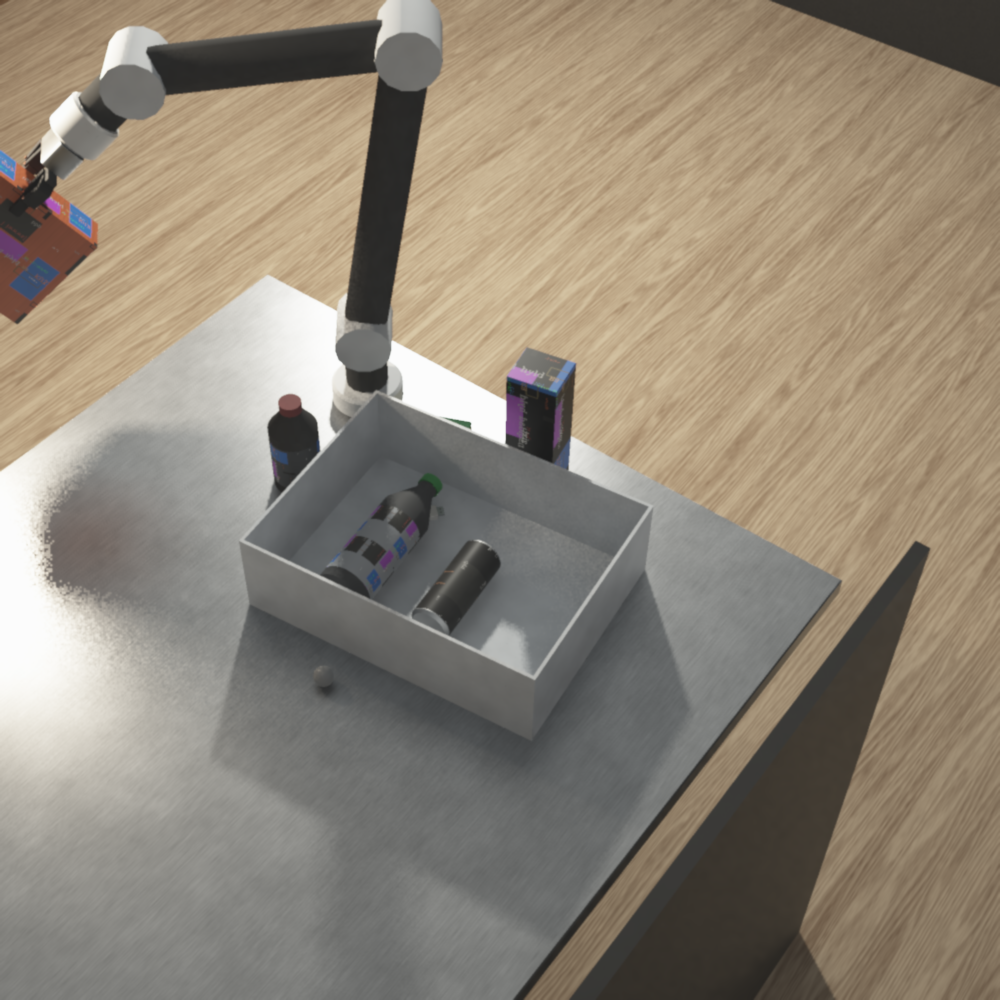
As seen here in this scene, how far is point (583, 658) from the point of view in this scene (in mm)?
1847

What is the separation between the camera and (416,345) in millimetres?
3521

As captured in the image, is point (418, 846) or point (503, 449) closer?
point (418, 846)

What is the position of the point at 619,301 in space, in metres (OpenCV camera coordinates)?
(0.283, -0.470, 3.637)

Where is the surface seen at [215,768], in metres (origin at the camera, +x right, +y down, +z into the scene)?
(-0.323, 0.305, 1.746)

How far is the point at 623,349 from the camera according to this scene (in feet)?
11.560

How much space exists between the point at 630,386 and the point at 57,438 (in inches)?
64.01

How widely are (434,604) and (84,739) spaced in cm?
43.3

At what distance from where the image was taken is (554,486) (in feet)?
6.339

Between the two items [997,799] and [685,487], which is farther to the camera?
[685,487]

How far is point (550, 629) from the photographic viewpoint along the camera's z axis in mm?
1883

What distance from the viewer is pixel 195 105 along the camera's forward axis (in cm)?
416.0

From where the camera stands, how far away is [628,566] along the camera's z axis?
1.871 metres

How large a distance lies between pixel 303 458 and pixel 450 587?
0.279 meters

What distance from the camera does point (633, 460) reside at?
3285mm

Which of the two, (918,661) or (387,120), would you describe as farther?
(918,661)

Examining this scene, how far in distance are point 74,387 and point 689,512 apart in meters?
1.851
